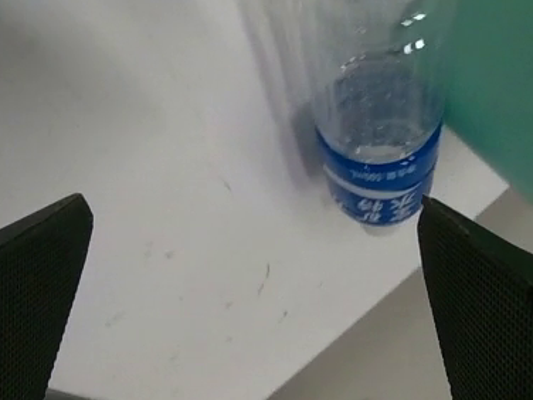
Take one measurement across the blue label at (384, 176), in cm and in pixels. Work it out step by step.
Actual size ≈ 5.5 cm
Edge pixels: (329, 180), (432, 174)
Apparent size = √((432 − 329)² + (180 − 174)²) = 103 px
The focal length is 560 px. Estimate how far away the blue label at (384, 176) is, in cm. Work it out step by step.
Depth = focal length × actual size / apparent size = 560 × 5.5 / 103 = 29.9 cm
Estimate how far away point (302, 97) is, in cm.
29.7
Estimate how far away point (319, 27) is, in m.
0.269
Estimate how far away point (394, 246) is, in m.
0.515
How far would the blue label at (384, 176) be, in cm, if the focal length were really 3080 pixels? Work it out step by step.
Depth = focal length × actual size / apparent size = 3080 × 5.5 / 103 = 164.5 cm
